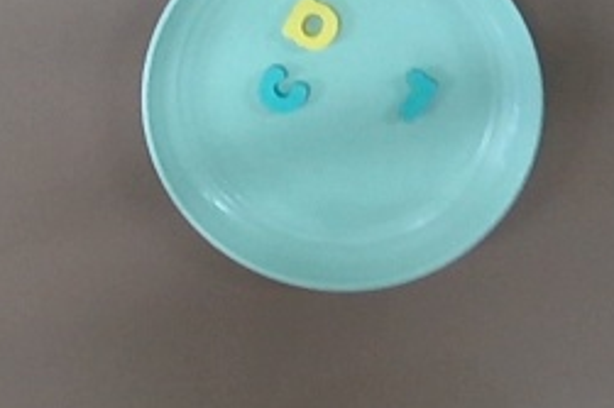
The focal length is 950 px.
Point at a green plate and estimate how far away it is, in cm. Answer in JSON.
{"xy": [355, 162], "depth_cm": 49.5}
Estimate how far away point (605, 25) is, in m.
0.475
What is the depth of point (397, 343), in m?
0.534
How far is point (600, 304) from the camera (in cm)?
52.1
